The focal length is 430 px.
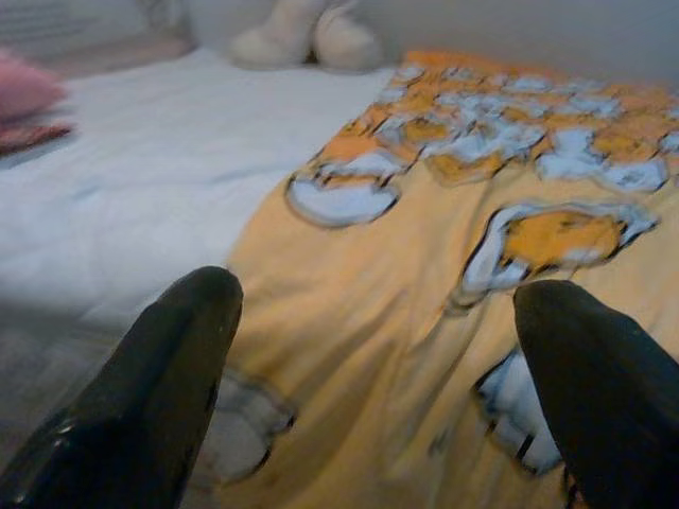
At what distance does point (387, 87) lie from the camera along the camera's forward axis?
42.15 inches

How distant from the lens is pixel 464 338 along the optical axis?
1.270 ft

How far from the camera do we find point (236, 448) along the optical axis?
0.452 metres

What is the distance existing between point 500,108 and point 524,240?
551mm

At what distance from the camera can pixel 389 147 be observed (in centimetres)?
67.5

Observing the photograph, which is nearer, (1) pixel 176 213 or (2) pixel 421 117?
(1) pixel 176 213

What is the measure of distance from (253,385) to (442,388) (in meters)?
0.180

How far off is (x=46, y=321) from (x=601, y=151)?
0.822 meters

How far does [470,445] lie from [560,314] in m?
0.360

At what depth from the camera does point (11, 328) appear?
50.3 centimetres

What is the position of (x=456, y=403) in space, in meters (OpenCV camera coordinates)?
(0.101, 0.134, 0.388)

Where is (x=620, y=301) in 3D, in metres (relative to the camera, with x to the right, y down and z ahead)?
(0.255, 0.044, 0.398)

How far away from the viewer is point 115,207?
543 mm

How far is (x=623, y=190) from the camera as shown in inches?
22.49

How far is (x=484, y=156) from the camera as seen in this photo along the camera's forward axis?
65.3cm

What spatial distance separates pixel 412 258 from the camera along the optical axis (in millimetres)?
435

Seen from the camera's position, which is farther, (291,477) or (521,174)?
(521,174)

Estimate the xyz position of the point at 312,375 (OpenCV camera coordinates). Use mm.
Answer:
(-29, 114, 407)

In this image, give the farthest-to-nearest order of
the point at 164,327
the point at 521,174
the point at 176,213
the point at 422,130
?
the point at 422,130, the point at 521,174, the point at 176,213, the point at 164,327

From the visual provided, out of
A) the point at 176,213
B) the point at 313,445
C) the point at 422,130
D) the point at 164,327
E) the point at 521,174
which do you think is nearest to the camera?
the point at 164,327

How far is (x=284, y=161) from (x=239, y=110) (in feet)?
1.014

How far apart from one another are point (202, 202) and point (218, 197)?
0.021 metres

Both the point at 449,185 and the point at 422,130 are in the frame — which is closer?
the point at 449,185
